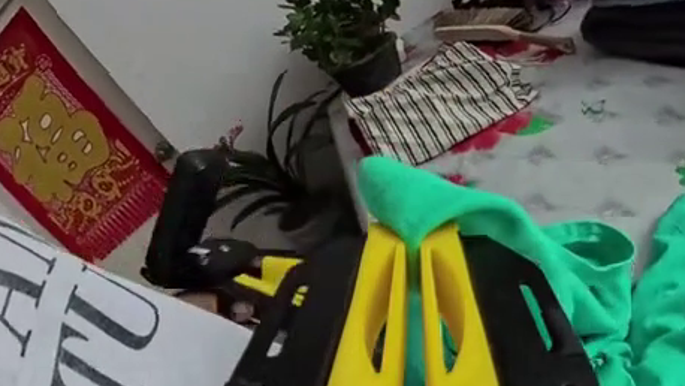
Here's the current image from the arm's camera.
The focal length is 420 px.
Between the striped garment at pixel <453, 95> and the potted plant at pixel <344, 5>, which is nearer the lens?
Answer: the striped garment
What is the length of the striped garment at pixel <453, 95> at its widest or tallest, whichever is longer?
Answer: around 34.2 cm
